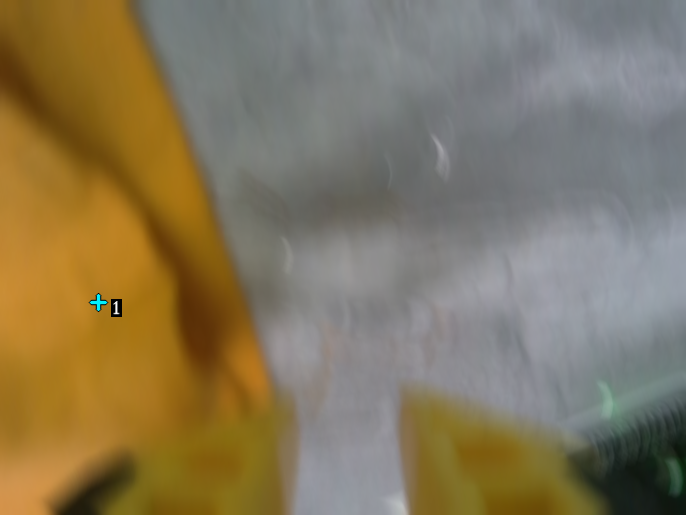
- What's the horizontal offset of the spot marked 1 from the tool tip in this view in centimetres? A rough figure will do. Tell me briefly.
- Roughly 6 cm to the left.
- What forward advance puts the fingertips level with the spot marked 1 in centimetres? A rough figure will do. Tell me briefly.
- About 1 cm along the axis.
